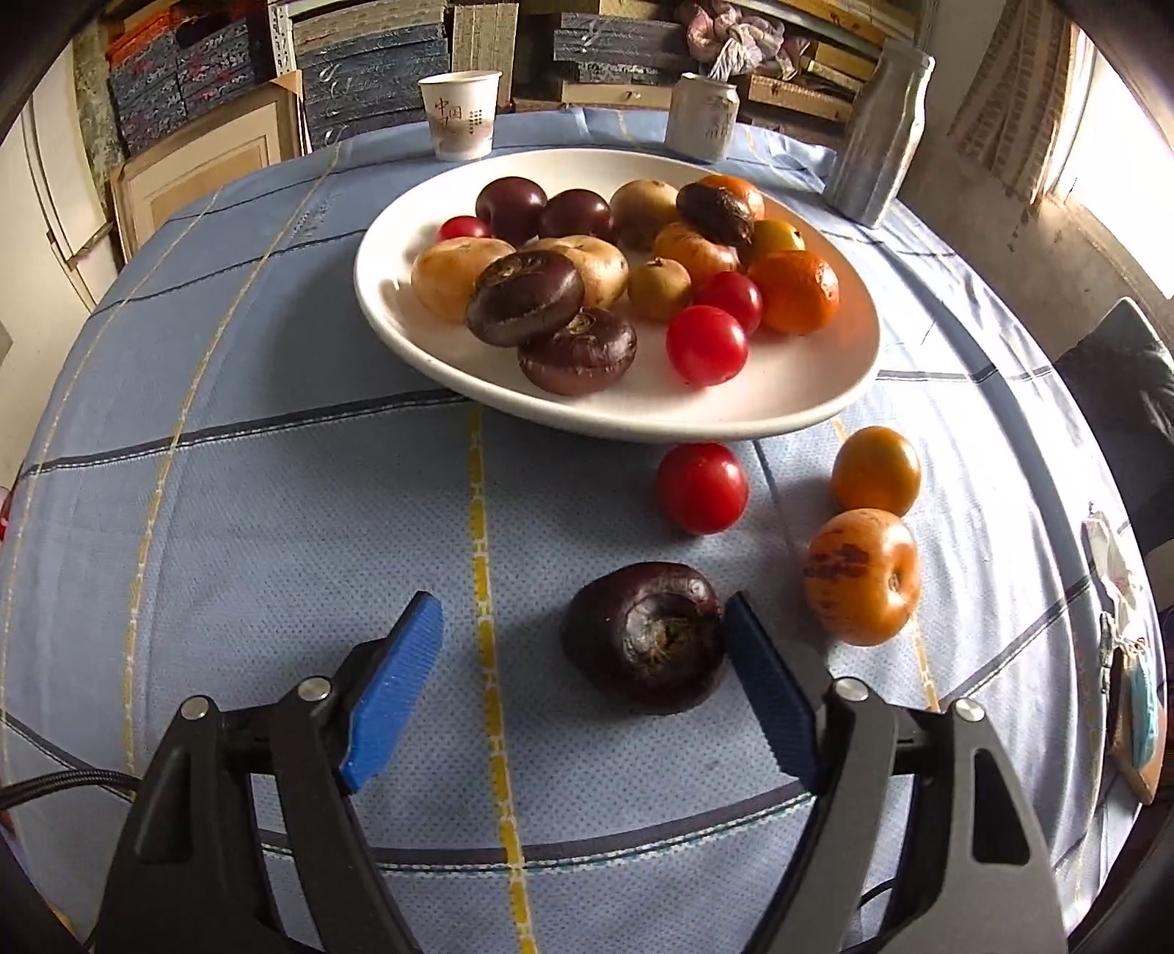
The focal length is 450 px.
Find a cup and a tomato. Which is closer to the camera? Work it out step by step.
Cup: at (462, 120), depth ≈ 28.2 cm
Tomato: at (703, 492), depth ≈ 13.0 cm
Depths: 13.0 < 28.2
Closer to the camera: tomato
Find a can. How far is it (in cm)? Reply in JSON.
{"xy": [703, 111], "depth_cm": 29.9}
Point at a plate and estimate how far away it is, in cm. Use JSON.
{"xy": [792, 382], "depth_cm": 17.4}
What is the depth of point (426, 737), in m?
0.111
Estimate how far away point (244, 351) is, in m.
0.182
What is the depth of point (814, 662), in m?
0.080
